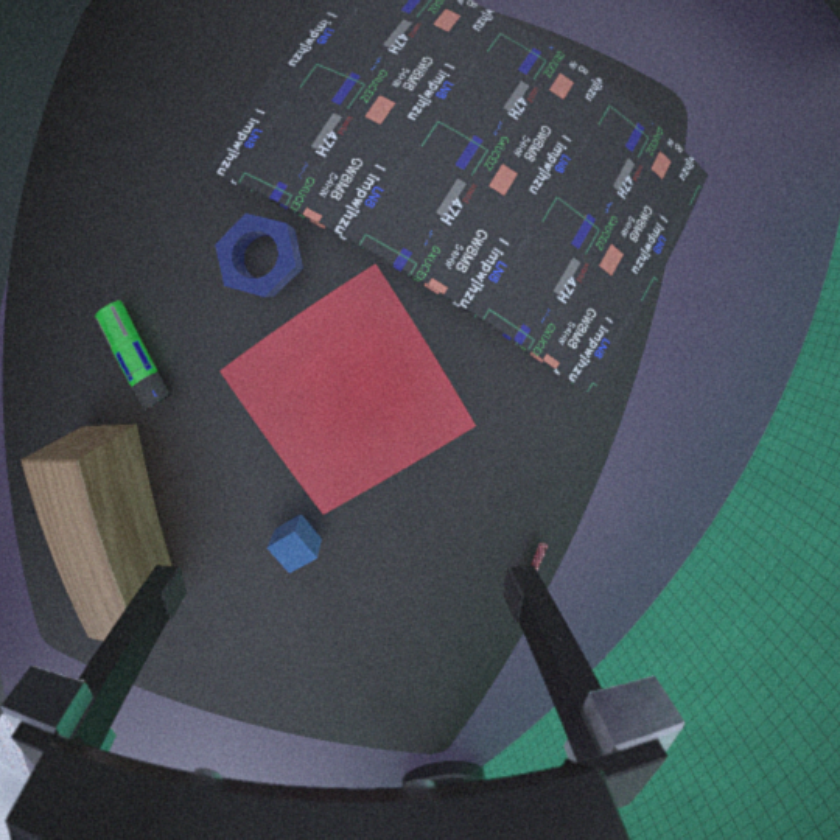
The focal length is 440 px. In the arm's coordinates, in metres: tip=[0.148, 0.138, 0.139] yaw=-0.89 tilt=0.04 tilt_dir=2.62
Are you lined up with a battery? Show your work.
Battery: at (131, 355)
Where the gripper would land: (359, 458)
Error right in the image ≈ -0.128 m
Error up in the image ≈ 0.065 m
Image right, in the arm's axes = (cos(yaw), sin(yaw)) = (cos(-0.89), sin(-0.89)) = (0.629, -0.777)
Image up, in the arm's axes = (-sin(yaw), cos(yaw)) = (0.777, 0.629)
Move = error right × image right + error up × image up = -0.128 × (0.629, -0.777) + 0.065 × (0.777, 0.629) = (-0.030, 0.140) m
Target = tip + move = (0.148, 0.138) + (-0.030, 0.140) = (0.118, 0.278) m
Length of the move = √((-0.030)² + 0.140²) = 0.143 m
Lined up (within 0.02 m)? 0.143 ≥ 0.02, so no
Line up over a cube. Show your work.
Cube: at (294, 543)
Where the gripper would land: (359, 458)
Error right in the image ≈ -0.038 m
Error up in the image ≈ -0.047 m
Image right, in the arm's axes = (cos(yaw), sin(yaw)) = (cos(-0.89), sin(-0.89)) = (0.629, -0.777)
Image up, in the arm's axes = (-sin(yaw), cos(yaw)) = (0.777, 0.629)
Move = error right × image right + error up × image up = -0.038 × (0.629, -0.777) + (-0.047) × (0.777, 0.629) = (-0.060, 0.000) m
Target = tip + move = (0.148, 0.138) + (-0.060, 0.000) = (0.088, 0.138) m
Length of the move = √((-0.060)² + 0.000²) = 0.060 m
Lined up to begin with (within 0.02 m)? 0.060 ≥ 0.02, so no
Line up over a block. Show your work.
Block: at (97, 518)
Where the gripper would land: (359, 458)
Error right in the image ≈ -0.139 m
Error up in the image ≈ -0.015 m
Image right, in the arm's axes = (cos(yaw), sin(yaw)) = (cos(-0.89), sin(-0.89)) = (0.629, -0.777)
Image up, in the arm's axes = (-sin(yaw), cos(yaw)) = (0.777, 0.629)
Move = error right × image right + error up × image up = -0.139 × (0.629, -0.777) + (-0.015) × (0.777, 0.629) = (-0.099, 0.099) m
Target = tip + move = (0.148, 0.138) + (-0.099, 0.099) = (0.049, 0.237) m
Length of the move = √((-0.099)² + 0.099²) = 0.140 m
Lined up to begin with (within 0.02 m)? 0.140 ≥ 0.02, so no
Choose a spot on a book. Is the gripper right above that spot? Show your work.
Book: at (473, 170)
Where the gripper would land: (359, 458)
Error right in the image ≈ 0.059 m
Error up in the image ≈ 0.154 m
Image right, in the arm's axes = (cos(yaw), sin(yaw)) = (cos(-0.89), sin(-0.89)) = (0.629, -0.777)
Image up, in the arm's axes = (-sin(yaw), cos(yaw)) = (0.777, 0.629)
Move = error right × image right + error up × image up = 0.059 × (0.629, -0.777) + 0.154 × (0.777, 0.629) = (0.157, 0.051) m
Target = tip + move = (0.148, 0.138) + (0.157, 0.051) = (0.305, 0.189) m
Length of the move = √(0.157² + 0.051²) = 0.165 m
Lined up (within 0.02 m)? 0.165 ≥ 0.02, so no
